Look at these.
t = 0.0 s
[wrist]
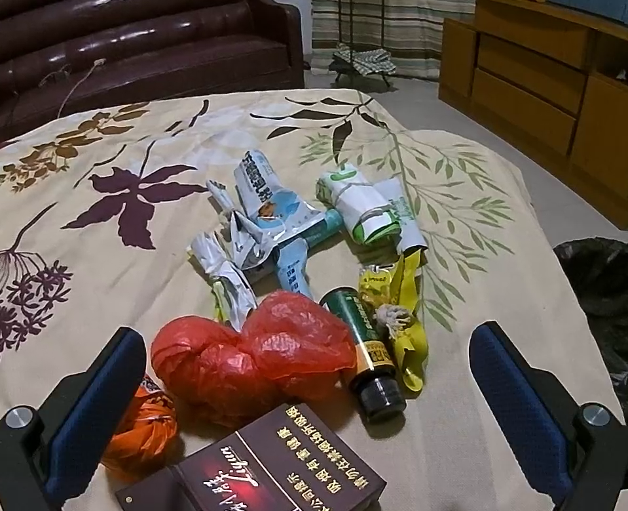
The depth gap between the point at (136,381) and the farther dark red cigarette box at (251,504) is 0.023 metres.
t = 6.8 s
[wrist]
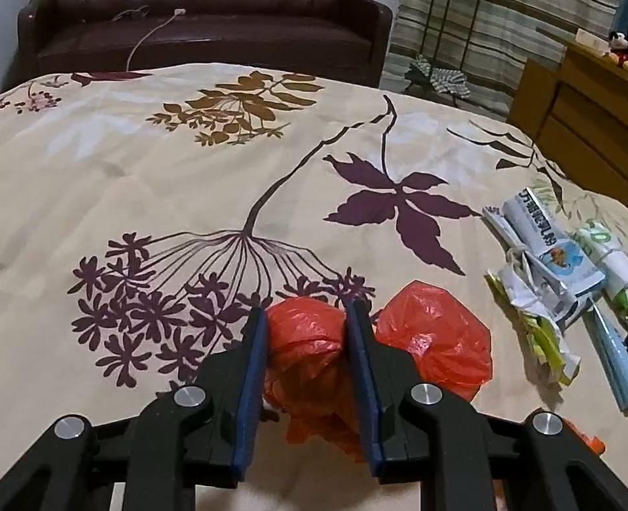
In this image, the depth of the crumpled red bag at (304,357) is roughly 0.114 metres.
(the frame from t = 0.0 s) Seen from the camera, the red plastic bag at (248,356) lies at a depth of 0.162 metres.
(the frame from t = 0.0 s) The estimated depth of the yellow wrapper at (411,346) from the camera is 0.183 metres.
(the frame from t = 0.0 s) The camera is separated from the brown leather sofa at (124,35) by 1.863 metres.
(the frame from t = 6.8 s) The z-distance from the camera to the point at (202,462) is 0.066 metres.
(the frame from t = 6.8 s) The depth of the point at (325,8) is 2.087 metres.
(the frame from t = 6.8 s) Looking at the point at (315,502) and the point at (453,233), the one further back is the point at (453,233).
